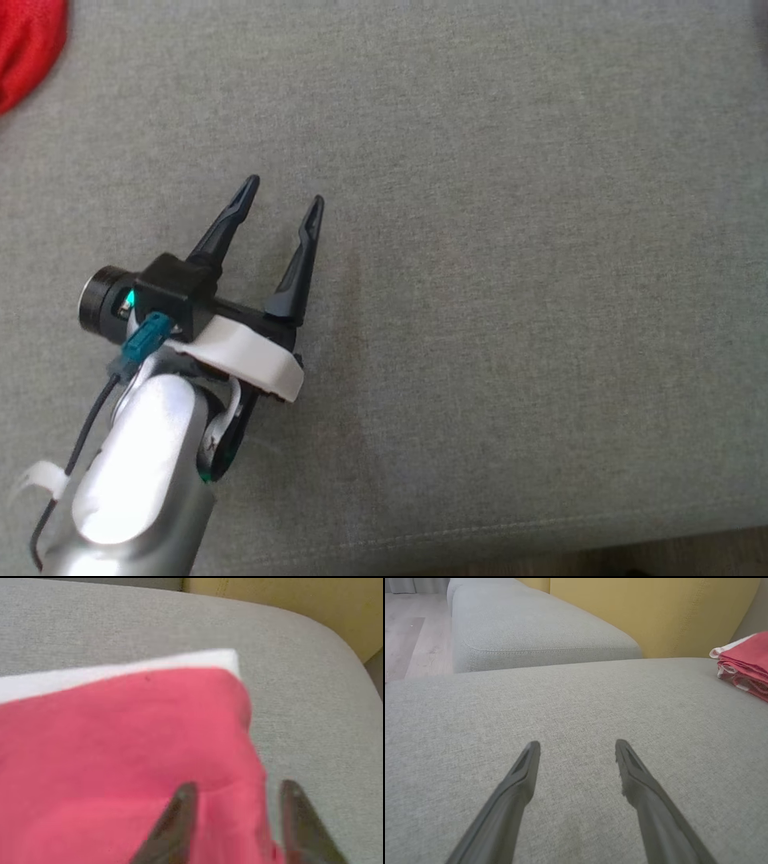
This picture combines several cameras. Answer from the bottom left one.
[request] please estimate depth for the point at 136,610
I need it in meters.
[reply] It's about 0.275m away.
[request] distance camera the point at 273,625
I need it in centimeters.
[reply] 30.6cm.
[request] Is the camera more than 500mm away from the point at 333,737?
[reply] No
